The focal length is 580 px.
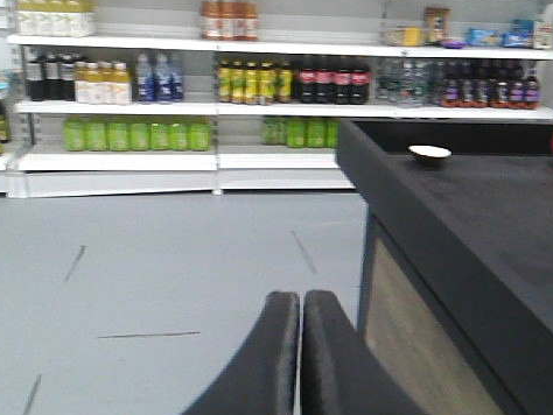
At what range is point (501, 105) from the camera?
118.44 inches

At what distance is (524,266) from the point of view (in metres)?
0.78

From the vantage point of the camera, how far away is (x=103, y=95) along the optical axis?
265.4 cm

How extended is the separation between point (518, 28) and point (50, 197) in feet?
8.39

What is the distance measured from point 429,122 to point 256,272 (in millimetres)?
1332

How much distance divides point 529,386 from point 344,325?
1.717ft

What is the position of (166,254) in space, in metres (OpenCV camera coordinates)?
(-0.431, 0.185, 2.288)

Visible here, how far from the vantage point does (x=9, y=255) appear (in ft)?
7.25

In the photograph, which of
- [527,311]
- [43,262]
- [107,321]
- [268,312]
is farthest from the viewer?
[43,262]

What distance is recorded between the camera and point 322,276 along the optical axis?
2.19 meters

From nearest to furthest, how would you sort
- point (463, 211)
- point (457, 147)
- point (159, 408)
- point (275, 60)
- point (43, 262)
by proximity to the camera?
point (463, 211)
point (457, 147)
point (159, 408)
point (43, 262)
point (275, 60)

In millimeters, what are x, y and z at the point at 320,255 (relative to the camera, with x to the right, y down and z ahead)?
(177, 197, 2342)

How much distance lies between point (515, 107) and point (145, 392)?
93.65 inches

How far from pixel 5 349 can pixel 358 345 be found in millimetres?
1826

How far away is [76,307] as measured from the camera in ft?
6.41

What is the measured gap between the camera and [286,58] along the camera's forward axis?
9.242 feet

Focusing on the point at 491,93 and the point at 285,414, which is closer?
the point at 285,414

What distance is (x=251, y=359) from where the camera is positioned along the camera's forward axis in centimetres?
8.3

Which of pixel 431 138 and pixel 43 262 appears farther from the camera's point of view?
pixel 43 262

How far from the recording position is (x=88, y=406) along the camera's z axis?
1.50 metres

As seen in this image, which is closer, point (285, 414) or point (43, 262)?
point (285, 414)

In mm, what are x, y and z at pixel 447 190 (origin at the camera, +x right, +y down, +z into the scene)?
(241, -24, 806)

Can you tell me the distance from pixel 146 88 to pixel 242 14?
564 mm
